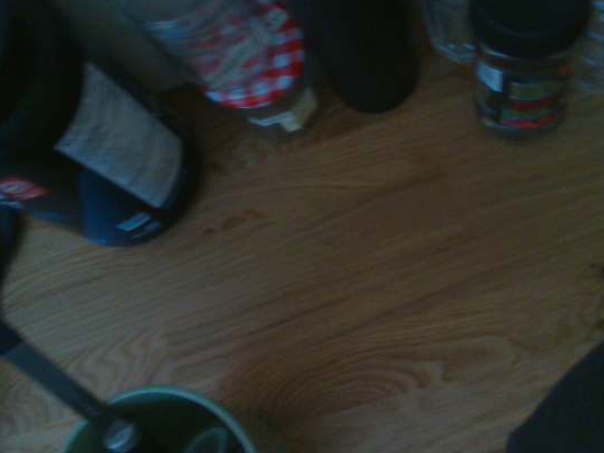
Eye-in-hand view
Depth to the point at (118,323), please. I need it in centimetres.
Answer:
53.8cm
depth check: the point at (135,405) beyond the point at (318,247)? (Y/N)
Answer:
N
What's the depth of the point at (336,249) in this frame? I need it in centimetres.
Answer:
50.7cm
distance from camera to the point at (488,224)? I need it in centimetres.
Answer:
48.3cm
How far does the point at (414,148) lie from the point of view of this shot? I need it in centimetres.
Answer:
50.8cm
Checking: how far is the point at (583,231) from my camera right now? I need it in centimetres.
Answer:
46.8cm
